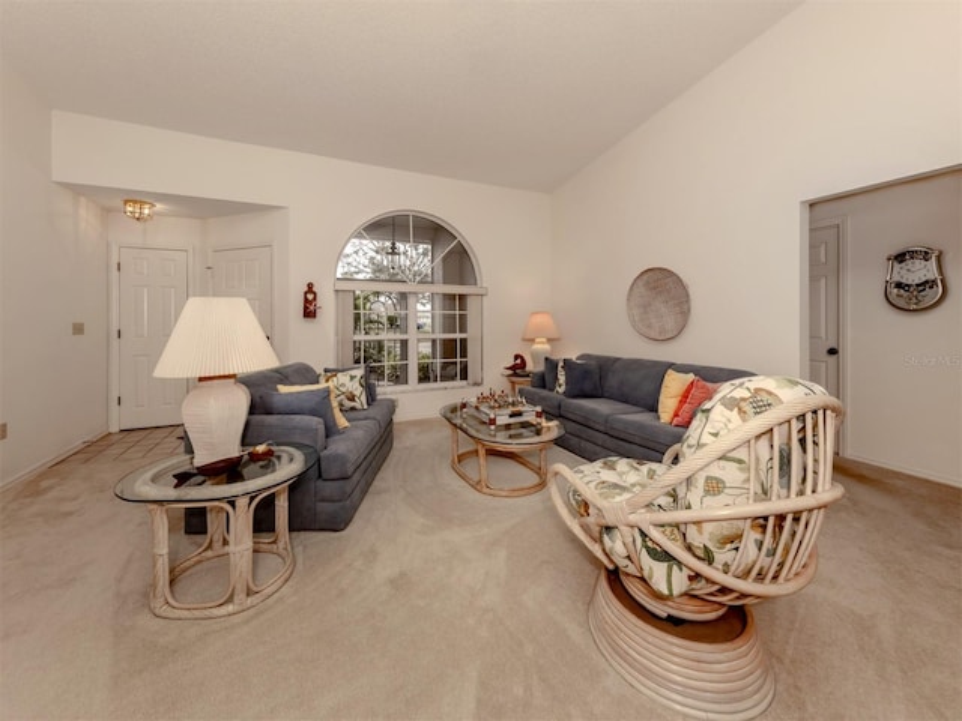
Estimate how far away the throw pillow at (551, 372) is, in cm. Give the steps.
Edge pixels: (551, 357), (550, 391)
True size ≈ 36.9 cm
Size in the image = √((551 − 550)² + (391 − 357)²) = 34 px
Focal length ≈ 390 px
Depth = focal length × true size / size in the image = 390 × 36.9 / 34 = 423.3 cm
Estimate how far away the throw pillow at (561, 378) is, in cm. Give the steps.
Edge pixels: (563, 358), (560, 394)
True size ≈ 38.2 cm
Size in the image = √((563 − 560)² + (394 − 358)²) = 36 px
Depth = focal length × true size / size in the image = 390 × 38.2 / 36 = 413.8 cm
